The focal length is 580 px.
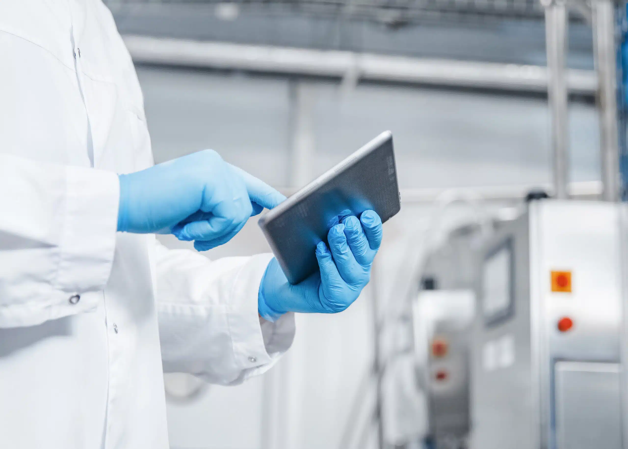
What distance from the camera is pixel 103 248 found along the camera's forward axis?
0.56 meters

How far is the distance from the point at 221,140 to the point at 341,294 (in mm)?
2098

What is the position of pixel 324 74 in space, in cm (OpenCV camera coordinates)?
(5, -67, 257)

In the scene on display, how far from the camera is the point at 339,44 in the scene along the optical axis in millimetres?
2775

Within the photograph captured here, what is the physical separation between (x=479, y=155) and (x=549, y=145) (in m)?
0.36

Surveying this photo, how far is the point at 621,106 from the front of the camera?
1687mm

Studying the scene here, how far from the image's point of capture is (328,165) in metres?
2.80

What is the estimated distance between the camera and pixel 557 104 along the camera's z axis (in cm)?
169

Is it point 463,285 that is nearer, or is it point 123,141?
point 123,141

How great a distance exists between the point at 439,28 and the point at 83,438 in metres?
2.63

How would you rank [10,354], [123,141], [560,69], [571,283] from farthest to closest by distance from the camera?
[560,69]
[571,283]
[123,141]
[10,354]

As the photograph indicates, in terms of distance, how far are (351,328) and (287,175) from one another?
78 cm

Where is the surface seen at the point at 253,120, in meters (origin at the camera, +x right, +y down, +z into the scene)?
(-0.29, -0.50, 2.78)

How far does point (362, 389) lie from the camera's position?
8.82 ft

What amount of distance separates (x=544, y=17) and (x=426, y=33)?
54cm

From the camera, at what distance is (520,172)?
9.53 feet

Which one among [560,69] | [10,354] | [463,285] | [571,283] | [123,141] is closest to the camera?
[10,354]

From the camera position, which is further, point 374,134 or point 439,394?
point 374,134

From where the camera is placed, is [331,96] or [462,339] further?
[331,96]

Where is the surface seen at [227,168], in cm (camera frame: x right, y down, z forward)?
(-10, -6, 65)

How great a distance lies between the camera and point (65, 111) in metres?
0.68

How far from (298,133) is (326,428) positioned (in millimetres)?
1371

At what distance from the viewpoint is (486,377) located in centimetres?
170
